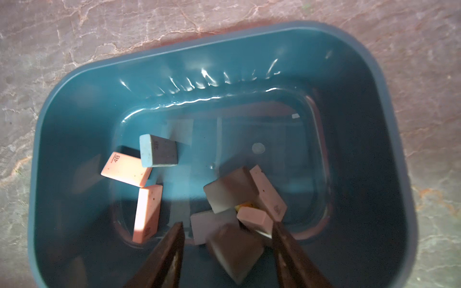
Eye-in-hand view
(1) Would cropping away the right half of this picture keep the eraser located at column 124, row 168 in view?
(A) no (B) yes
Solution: B
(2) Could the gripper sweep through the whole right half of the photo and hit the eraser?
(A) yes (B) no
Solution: B
